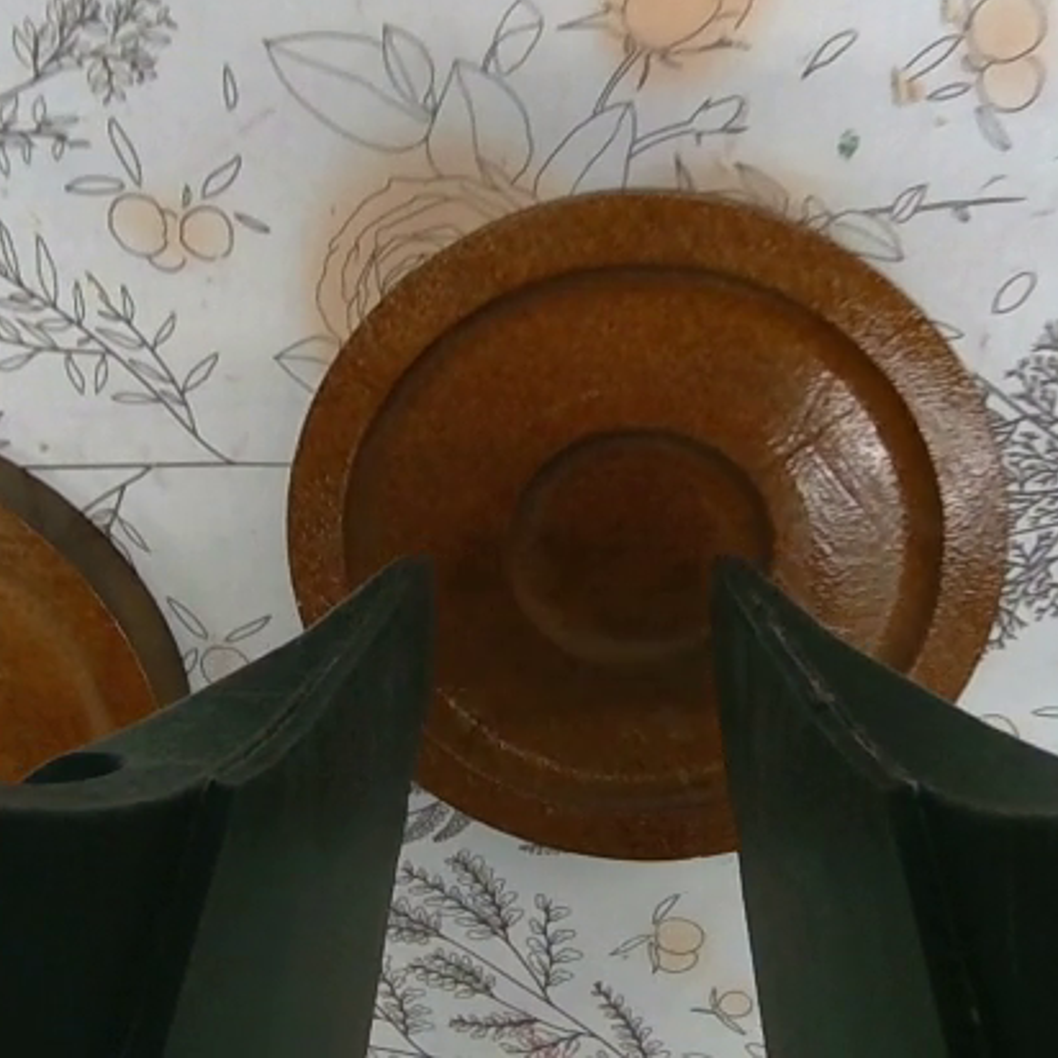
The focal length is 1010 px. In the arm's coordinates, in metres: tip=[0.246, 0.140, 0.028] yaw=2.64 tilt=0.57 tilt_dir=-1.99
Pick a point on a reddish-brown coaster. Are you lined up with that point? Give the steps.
Reddish-brown coaster: pixel (633, 389)
Going straight down, the gripper lands at: (574, 551)
Offset right in the image ≈ 0.009 m
Offset up in the image ≈ 0.027 m
Image right, in the arm's axes = (cos(yaw), sin(yaw)) = (cos(2.64), sin(2.64)) = (-0.877, 0.481)
Image up, in the arm's axes = (-sin(yaw), cos(yaw)) = (-0.481, -0.877)
Move = offset right × image right + offset up × image up = 0.009 × (-0.877, 0.481) + 0.027 × (-0.481, -0.877) = (-0.021, -0.019) m
New position = tip + move = (0.246, 0.140) + (-0.021, -0.019) = (0.225, 0.121) m
Length of the move = √((-0.021)² + (-0.019)²) = 0.028 m
Lined up (within 0.02 m)? 0.028 ≥ 0.02, so no
